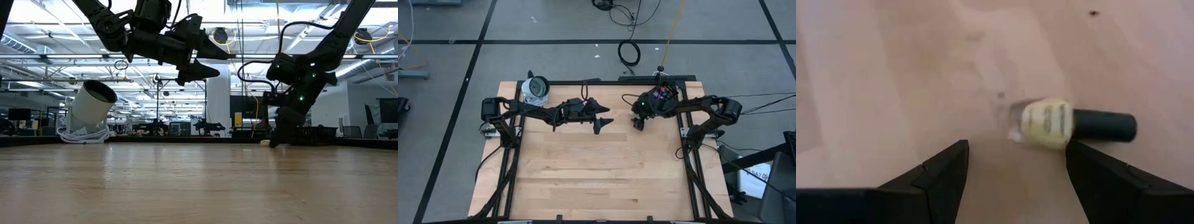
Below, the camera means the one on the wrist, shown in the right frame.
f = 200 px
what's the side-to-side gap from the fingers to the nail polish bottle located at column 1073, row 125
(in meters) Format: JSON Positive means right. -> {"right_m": 0.027}
